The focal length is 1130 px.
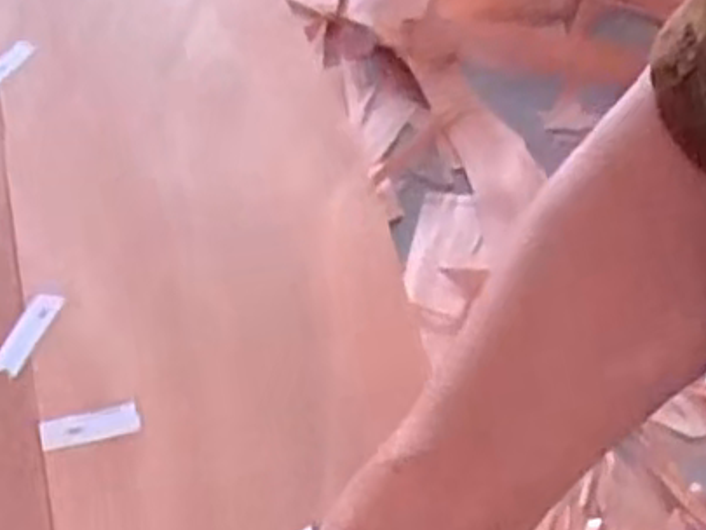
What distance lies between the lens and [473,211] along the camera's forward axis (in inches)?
62.33

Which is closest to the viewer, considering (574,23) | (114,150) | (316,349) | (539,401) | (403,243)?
(539,401)

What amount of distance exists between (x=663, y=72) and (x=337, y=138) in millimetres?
272

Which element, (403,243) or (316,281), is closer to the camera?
(316,281)

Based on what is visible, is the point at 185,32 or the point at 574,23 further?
the point at 574,23

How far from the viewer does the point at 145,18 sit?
0.630 metres

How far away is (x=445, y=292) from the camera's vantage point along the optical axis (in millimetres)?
1523

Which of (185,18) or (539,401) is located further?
(185,18)

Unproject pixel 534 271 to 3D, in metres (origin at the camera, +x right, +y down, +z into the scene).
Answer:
(0.054, 0.002, 0.336)

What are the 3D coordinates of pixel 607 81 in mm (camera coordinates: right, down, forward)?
(398, -288, 1752)

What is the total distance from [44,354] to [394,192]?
1142 mm

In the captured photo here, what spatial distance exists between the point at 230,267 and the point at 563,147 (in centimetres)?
124.2

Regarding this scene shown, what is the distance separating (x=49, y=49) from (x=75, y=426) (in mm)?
241

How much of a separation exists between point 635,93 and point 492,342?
0.091 m

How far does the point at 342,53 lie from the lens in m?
1.811

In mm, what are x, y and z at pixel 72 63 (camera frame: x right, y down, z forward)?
(-150, -108, 608)

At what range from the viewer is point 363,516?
31.8cm

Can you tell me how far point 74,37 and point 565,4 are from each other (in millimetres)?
1332

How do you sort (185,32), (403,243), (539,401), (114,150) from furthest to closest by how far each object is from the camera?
(403,243), (185,32), (114,150), (539,401)

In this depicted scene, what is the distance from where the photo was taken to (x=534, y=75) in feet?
5.712

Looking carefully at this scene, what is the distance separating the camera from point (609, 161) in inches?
13.62

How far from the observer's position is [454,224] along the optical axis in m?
1.569

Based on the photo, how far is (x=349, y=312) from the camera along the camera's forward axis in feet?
1.715
